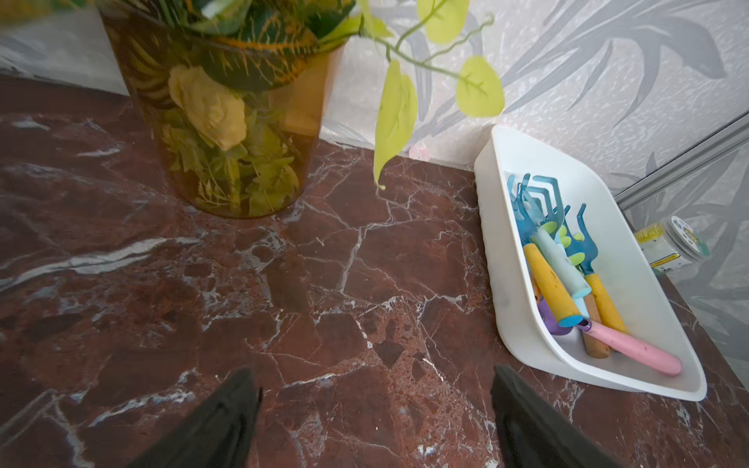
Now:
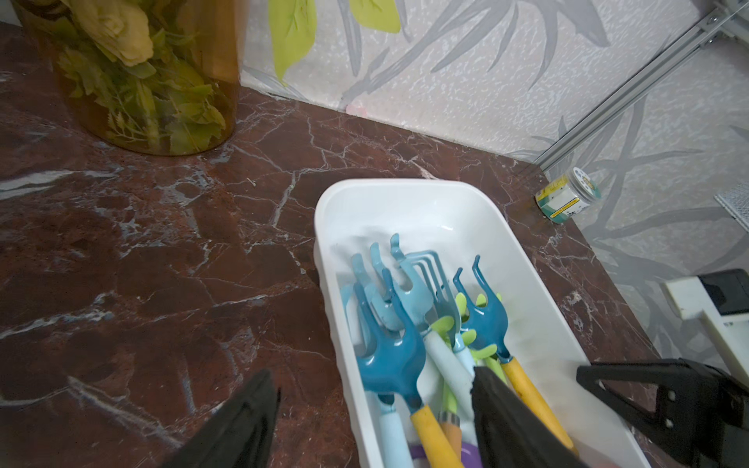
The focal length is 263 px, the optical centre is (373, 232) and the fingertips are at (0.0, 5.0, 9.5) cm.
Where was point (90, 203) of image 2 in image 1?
[179, 271]
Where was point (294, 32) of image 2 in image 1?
[396, 131]
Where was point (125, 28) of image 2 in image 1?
[224, 116]
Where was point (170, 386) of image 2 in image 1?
out of view
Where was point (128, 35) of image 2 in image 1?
[226, 121]
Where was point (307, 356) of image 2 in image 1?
[375, 450]
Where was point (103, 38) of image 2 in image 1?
[206, 130]
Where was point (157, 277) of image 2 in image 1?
[234, 353]
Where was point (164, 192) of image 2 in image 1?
[242, 256]
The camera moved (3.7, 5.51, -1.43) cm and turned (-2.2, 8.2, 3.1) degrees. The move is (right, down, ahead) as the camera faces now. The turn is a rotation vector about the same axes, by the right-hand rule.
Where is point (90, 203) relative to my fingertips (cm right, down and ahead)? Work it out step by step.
Same point in image 1: (179, 271)
Lens distortion: small
With the camera's turn undone = (179, 271) rotated by (2.2, -8.2, -3.1) degrees = (118, 278)
Disparity in y = 278 − 203 = 75 px
Pixels from centre = 278 − 232 = 46 px
Depth = (focal length × move down − pixels from centre × move ahead) / disparity = (263 × 5.51 − 46 × (-1.43)) / 75 = (1449.13 − (-65.78)) / 75 = 1514.91 / 75 = 20.2 cm
Right of the camera = (x − centre x) × depth / focal length = (90 − 373) × 20.2 / 263 = -21.7 cm
Down from the camera = (y − centre y) × depth / focal length = (203 − 232) × 20.2 / 263 = -2.2 cm
From the fingertips = (right, down, depth) − fingertips = (-21.7, -2.2, 20.2) − (0.0, 5.0, 9.5) = (-21.7, -7.2, 10.7) cm
Between the fingers? no
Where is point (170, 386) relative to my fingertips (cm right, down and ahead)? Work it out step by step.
Same point in image 1: out of view, so can't triangulate
Depth ≈ 18.1 cm
Right of the camera ≈ -14.0 cm
Down from the camera ≈ 10.0 cm
From the fingertips = (right, down, depth) − fingertips = (-14.0, 10.0, 18.1) − (0.0, 5.0, 9.5) = (-14.0, 5.0, 8.6) cm
Between the fingers? no
